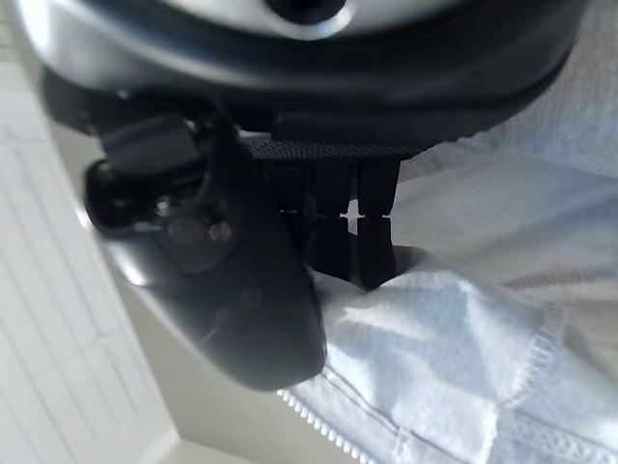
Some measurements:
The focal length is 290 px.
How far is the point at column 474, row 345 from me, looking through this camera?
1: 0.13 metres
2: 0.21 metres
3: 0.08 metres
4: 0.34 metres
3
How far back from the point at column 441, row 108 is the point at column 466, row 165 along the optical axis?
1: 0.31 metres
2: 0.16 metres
2
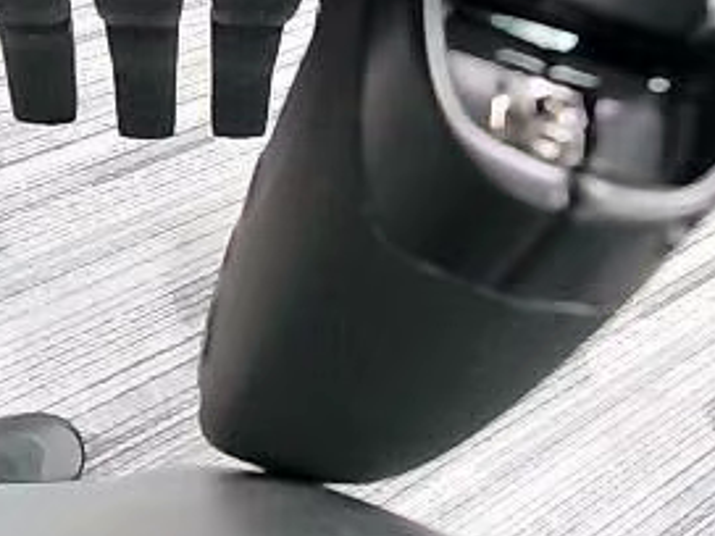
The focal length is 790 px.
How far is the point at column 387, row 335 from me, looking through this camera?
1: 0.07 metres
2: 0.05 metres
1
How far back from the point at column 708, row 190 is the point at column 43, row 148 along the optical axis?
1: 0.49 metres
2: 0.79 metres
1
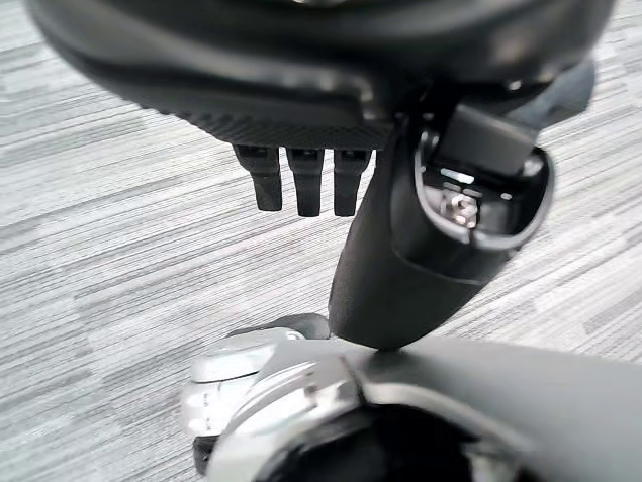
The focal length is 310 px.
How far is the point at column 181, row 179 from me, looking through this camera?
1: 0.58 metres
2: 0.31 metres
1
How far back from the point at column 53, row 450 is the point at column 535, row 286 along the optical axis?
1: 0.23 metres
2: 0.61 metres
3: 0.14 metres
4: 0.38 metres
3
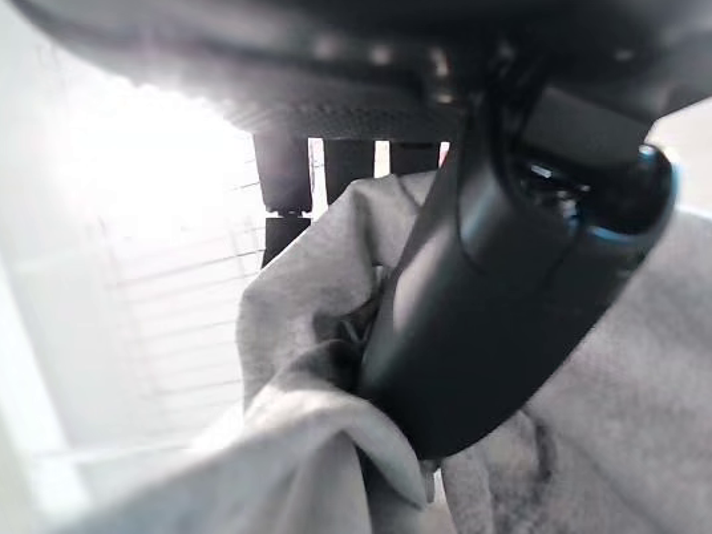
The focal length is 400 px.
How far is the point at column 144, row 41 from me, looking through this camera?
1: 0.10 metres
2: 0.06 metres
2
